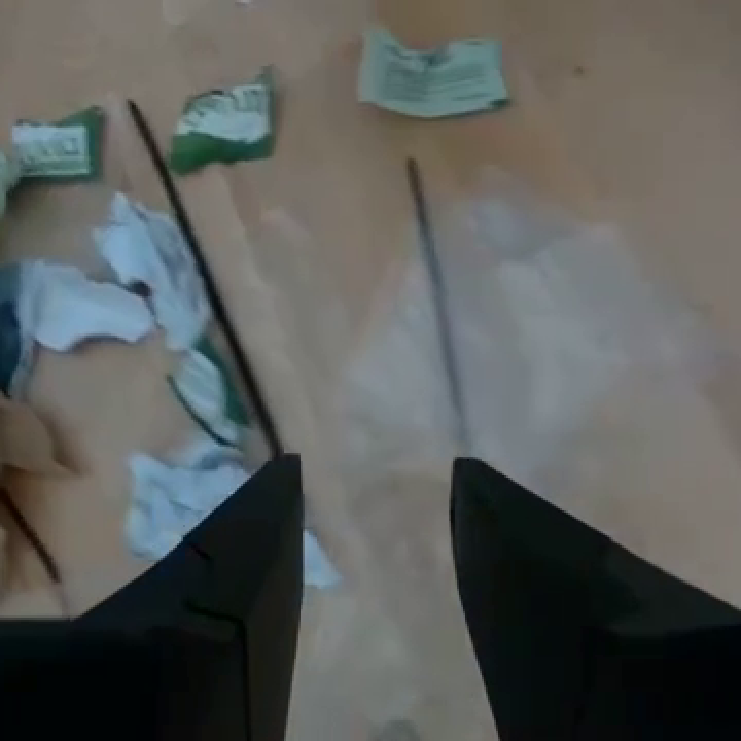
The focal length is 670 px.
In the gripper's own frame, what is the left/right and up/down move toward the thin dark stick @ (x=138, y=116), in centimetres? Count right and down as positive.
-8.8, -5.9
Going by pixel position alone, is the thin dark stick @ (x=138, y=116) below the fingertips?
no
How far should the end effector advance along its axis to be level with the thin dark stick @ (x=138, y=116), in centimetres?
23.8
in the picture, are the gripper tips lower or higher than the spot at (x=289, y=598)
higher
